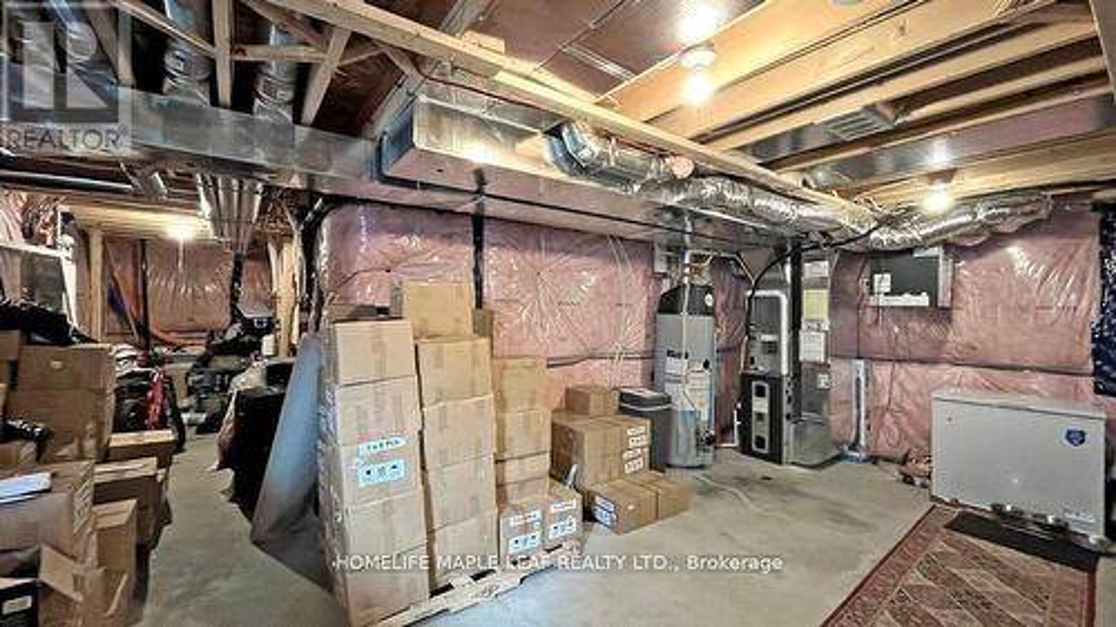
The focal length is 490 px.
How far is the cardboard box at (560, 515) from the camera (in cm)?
269.3
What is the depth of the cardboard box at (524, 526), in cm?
253.7
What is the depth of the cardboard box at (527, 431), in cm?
272.0
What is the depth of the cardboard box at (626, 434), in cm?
342.2
